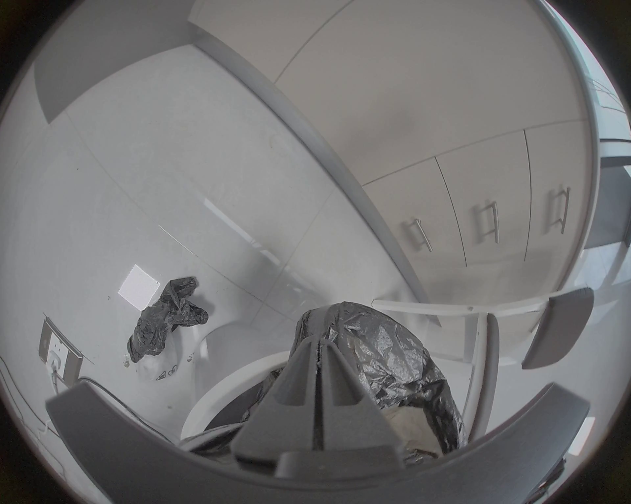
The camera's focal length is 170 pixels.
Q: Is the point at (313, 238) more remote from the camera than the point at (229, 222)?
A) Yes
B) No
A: A
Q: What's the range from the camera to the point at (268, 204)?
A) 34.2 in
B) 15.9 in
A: B
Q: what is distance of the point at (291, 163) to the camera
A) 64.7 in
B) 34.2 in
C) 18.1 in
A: C
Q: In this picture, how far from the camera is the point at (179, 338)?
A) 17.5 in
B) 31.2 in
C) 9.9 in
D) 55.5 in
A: C
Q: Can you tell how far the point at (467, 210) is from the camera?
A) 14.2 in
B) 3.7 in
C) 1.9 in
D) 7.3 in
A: A
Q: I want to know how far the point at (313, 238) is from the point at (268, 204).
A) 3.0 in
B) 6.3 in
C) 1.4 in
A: B
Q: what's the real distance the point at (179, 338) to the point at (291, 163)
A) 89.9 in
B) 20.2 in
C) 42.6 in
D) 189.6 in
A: B
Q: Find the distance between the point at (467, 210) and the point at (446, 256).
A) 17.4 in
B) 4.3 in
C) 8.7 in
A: C
